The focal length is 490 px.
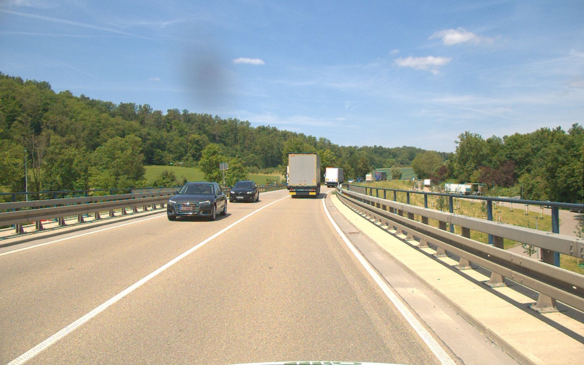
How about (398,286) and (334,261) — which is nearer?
(398,286)

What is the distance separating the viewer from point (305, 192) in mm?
43473

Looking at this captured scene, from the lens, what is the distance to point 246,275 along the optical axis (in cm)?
811

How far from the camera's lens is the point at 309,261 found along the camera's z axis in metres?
9.62

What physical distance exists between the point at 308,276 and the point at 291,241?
4869 millimetres

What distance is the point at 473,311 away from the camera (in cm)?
563

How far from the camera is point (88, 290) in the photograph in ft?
22.5

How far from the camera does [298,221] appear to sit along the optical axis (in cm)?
1917

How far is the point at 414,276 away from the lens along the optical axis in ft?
26.7

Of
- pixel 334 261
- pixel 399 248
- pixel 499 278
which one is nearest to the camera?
pixel 499 278

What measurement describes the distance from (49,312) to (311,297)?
321cm

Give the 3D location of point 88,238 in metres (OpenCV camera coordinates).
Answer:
(-5.59, 1.50, 13.19)

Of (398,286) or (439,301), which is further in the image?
(398,286)

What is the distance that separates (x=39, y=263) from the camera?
29.8ft

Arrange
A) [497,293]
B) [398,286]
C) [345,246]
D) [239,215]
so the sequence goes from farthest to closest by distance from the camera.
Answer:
[239,215] → [345,246] → [398,286] → [497,293]

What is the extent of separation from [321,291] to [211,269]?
2.46m

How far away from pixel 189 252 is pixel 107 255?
5.46 ft

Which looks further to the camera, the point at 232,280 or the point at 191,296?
the point at 232,280

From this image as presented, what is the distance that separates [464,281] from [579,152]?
8030 cm

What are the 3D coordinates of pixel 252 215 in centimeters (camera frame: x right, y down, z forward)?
(-203, 156, 2233)

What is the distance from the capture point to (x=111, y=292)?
6721mm

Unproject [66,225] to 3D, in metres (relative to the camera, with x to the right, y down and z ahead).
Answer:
(-7.37, 1.39, 15.75)

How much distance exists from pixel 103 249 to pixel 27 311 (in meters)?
5.42
